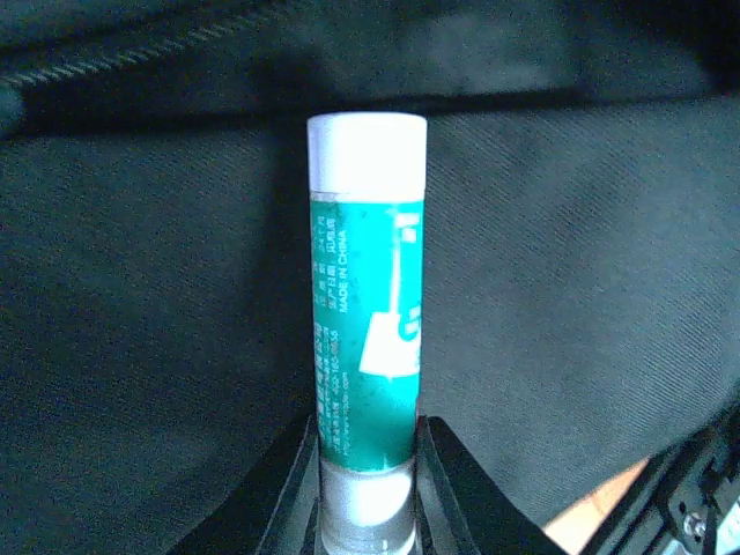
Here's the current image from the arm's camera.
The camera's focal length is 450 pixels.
Question: Which sits in front relative to the camera, the surface at (194,182) or the green glue stick at (367,335)?
Answer: The green glue stick at (367,335).

Question: Which sits in front relative to the camera, the surface at (355,527) or the surface at (220,285)?
Answer: The surface at (355,527).

Question: closer one? the surface at (372,174) / the surface at (171,326)
Answer: The surface at (372,174).

